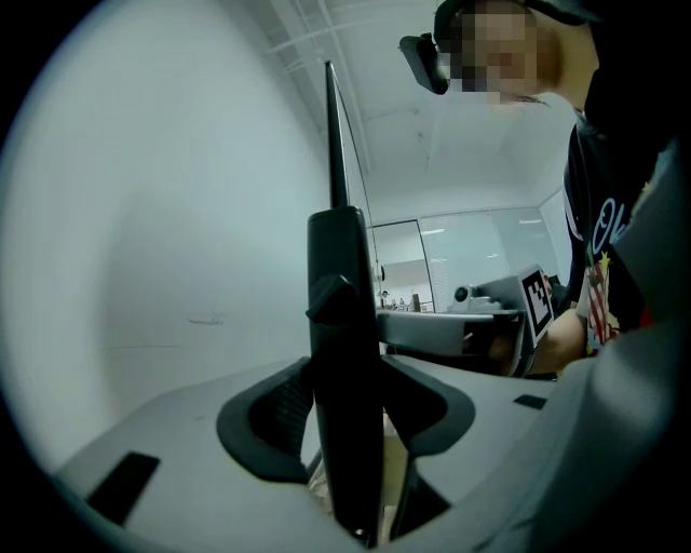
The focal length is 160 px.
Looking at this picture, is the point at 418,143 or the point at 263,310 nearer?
the point at 263,310

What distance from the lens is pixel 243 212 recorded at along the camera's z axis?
1.814ft

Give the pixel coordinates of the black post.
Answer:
(343, 323)

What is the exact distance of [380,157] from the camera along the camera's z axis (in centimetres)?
222.2

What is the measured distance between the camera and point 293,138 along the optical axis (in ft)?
3.297

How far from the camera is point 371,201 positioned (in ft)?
8.240

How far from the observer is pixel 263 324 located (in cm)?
58.4

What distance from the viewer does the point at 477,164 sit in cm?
210.6

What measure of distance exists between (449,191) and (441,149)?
0.745 meters

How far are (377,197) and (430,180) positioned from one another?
3.140 feet

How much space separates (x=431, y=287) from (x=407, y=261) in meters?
0.848

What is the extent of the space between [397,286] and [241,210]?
2.738m

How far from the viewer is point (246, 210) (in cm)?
57.1

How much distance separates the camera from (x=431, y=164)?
7.537 feet

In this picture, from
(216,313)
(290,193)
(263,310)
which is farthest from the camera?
(290,193)

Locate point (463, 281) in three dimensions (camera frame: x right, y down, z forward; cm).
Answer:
(165.7, 10.1, 198.7)

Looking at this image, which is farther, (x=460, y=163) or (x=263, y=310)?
(x=460, y=163)

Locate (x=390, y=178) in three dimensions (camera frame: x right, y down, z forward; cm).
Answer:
(75.9, -161.2, 246.8)
